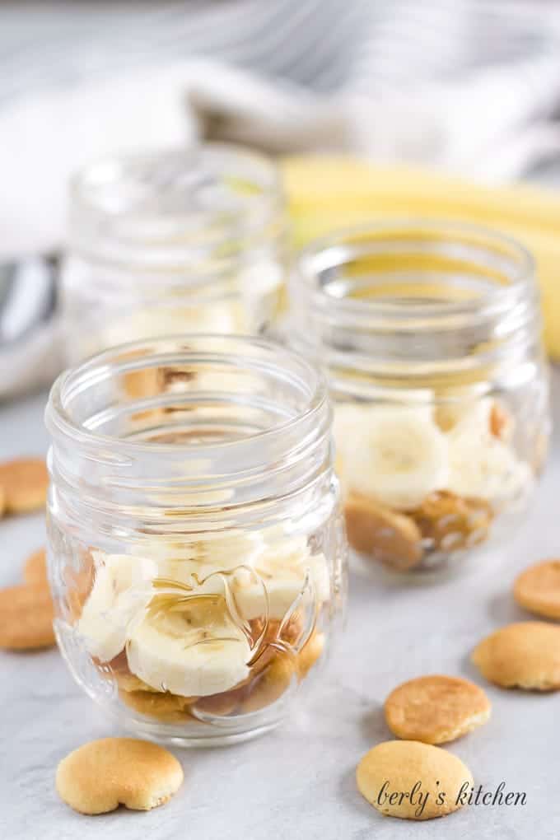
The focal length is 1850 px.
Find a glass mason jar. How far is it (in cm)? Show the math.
Pixel: (194, 534)
Endpoints: (190, 338), (201, 742)
Size in pixels = √((201 − 190)² + (742 − 338)²) = 404 px
Physical size ≈ 10.6 cm
Distance = focal length × physical size / size in pixels = 1850 × 10.6 / 404 = 48.5 cm
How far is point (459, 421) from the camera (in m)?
0.561
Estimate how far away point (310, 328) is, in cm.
57.7
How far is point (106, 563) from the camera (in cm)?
48.6
